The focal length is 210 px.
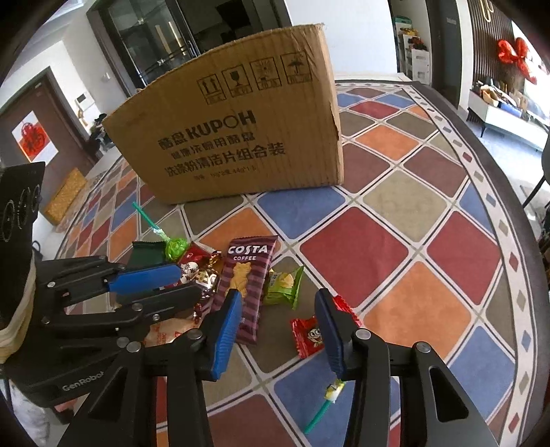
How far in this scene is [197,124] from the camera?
0.492 feet

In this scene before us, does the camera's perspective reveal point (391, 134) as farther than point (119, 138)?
Yes

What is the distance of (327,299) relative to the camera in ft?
0.345

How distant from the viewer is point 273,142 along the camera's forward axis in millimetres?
161

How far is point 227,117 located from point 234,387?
0.201m

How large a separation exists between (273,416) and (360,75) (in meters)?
0.692

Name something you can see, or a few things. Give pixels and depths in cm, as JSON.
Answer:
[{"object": "light green packet", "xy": [285, 285], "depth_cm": 13.4}, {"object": "red candy", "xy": [306, 335], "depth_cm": 11.9}, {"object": "tall cardboard box", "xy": [241, 144], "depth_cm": 16.7}, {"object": "round table", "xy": [395, 241], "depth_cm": 15.1}]

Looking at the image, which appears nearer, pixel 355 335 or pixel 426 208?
pixel 355 335

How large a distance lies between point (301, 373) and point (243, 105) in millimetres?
191

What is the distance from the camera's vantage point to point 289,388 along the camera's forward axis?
112 mm

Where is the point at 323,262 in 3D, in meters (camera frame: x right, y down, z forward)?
(0.035, 0.020, 0.159)

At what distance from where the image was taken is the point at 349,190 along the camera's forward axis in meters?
0.193

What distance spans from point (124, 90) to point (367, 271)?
2.269 meters

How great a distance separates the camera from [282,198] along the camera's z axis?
0.209 meters

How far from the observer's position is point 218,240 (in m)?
0.201

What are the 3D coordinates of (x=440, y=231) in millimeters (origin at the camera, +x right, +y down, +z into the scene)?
(139, -4, 142)

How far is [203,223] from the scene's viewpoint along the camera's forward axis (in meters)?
0.221

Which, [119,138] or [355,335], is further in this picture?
[119,138]
